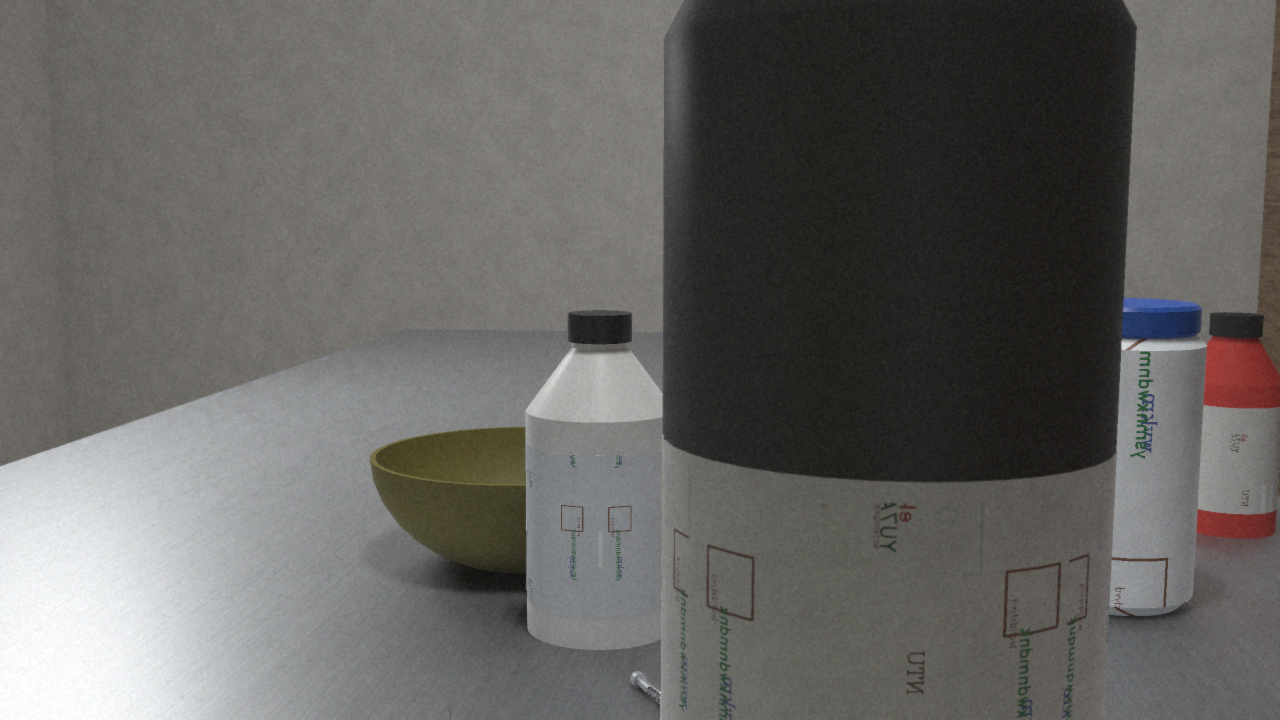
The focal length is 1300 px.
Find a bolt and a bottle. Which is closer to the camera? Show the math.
Bolt: at (645, 685), depth ≈ 53.0 cm
Bottle: at (1239, 431), depth ≈ 77.4 cm
Depths: 53.0 < 77.4
Closer to the camera: bolt
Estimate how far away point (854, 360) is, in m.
0.215
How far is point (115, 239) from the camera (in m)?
3.684
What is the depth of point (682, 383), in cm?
24.1
